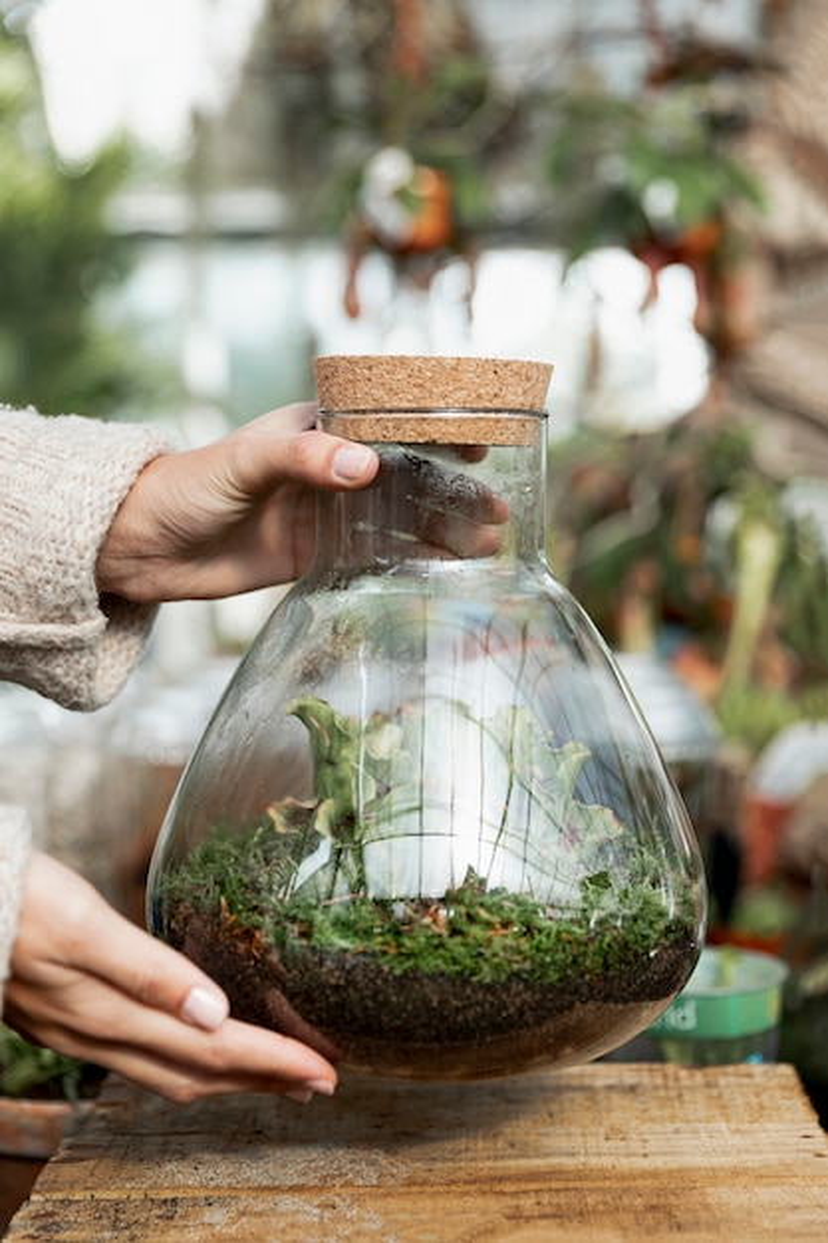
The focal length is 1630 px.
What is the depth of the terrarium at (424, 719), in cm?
86.4
